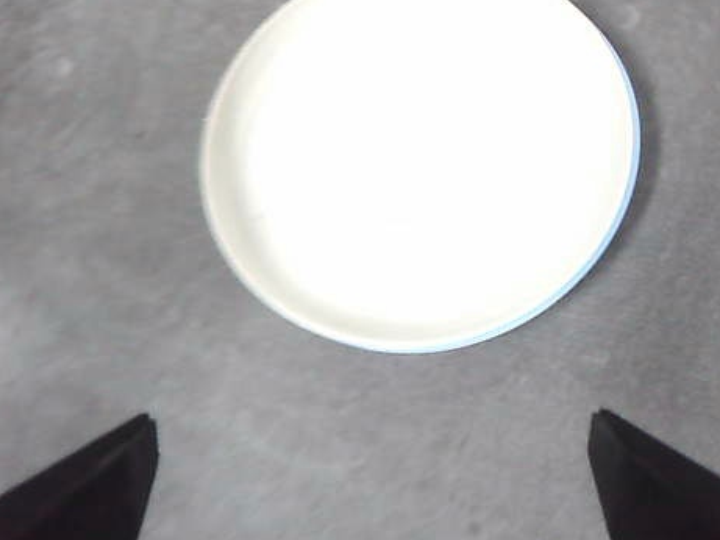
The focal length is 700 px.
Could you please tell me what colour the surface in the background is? The surface is grey.
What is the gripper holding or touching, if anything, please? Nothing, as far as can be seen.
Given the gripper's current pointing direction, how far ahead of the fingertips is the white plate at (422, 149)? 25.3 cm
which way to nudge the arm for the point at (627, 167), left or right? Right
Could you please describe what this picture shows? A round, shallow dish with a bright white inside rests on a mottled grey surface, with two dark gripper fingers visible at the lower corners.
